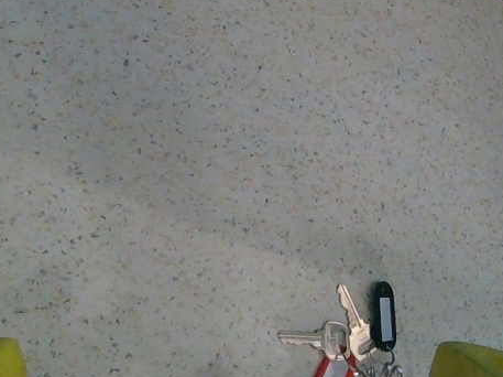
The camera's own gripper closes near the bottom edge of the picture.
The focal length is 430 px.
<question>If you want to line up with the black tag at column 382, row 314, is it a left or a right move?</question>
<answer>Confirmed: right.</answer>
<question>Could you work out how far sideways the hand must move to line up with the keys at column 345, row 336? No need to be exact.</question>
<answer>Should be 81 mm to the right.</answer>
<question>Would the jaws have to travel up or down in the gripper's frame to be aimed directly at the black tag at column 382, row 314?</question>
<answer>You'd move down.</answer>
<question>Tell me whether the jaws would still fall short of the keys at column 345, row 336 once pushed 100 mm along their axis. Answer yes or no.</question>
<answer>yes</answer>
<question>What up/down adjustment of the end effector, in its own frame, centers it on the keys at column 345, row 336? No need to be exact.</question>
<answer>Go 140 mm down.</answer>
